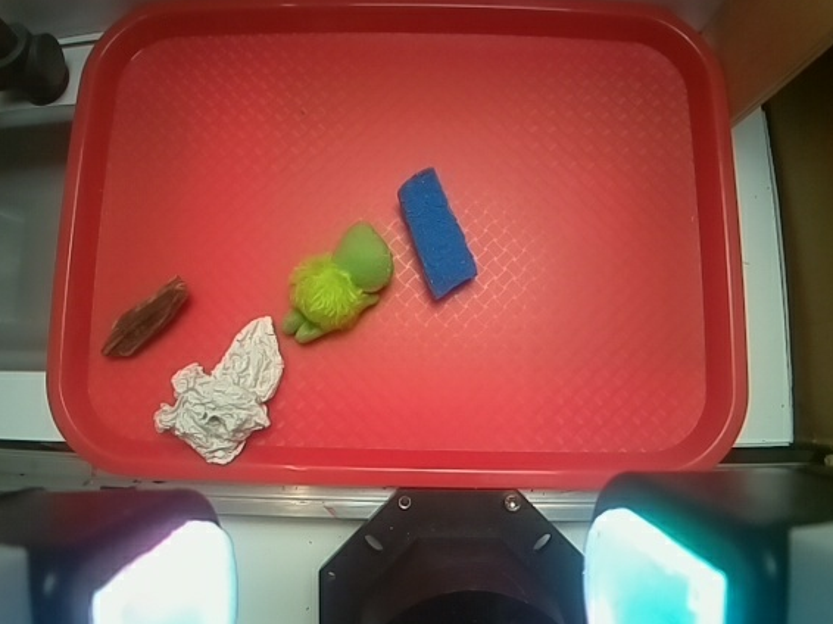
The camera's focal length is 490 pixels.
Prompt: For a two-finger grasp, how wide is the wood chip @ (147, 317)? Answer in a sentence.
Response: A grasp on the wood chip @ (147, 317) requires a jaw opening of about 0.9 inches.

